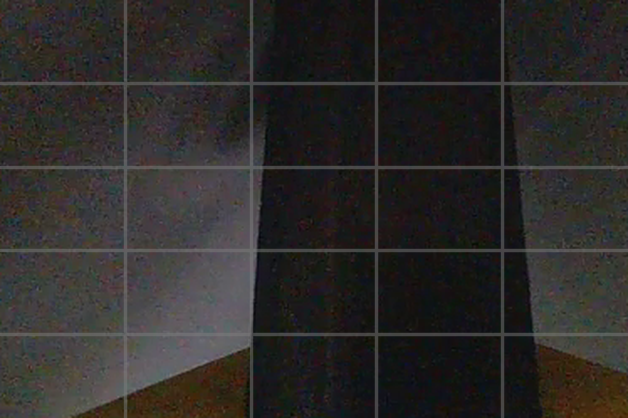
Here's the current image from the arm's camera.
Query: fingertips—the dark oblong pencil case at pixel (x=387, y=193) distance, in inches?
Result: 1.4
